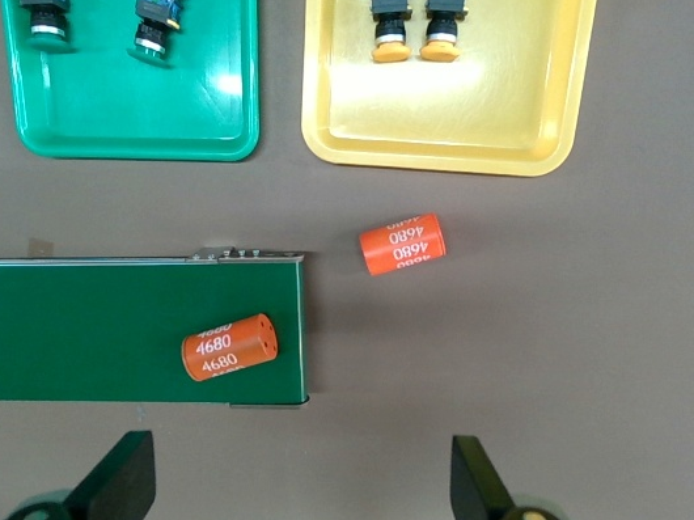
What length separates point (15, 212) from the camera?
0.559 metres

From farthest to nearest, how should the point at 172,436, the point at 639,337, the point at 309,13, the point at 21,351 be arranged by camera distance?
1. the point at 172,436
2. the point at 639,337
3. the point at 21,351
4. the point at 309,13

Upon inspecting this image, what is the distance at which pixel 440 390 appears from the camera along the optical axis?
584 mm

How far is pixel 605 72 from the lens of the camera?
50.0 cm

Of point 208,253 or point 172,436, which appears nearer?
point 208,253

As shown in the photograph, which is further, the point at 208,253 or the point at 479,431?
the point at 479,431

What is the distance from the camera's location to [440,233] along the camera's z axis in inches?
20.23

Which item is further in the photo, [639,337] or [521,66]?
[639,337]

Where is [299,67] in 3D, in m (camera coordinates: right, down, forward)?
(-0.049, -0.195, 0.514)

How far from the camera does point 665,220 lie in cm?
53.0

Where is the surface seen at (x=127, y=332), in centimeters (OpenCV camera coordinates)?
(-22.3, 7.3, 51.1)

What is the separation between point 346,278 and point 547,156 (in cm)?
24.2

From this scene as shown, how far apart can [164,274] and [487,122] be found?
0.359m

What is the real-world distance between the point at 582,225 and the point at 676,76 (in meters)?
0.168

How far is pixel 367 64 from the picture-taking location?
0.511m

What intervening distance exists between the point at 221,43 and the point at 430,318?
363mm

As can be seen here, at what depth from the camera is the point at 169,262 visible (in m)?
0.497

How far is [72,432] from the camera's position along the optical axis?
619 millimetres

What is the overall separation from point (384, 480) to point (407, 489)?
31 millimetres

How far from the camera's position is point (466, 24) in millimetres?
499

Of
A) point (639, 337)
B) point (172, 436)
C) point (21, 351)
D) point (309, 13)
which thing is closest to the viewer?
point (309, 13)

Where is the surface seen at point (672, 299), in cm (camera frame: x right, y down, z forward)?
(35.3, 4.3, 54.8)

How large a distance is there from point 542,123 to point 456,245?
150mm
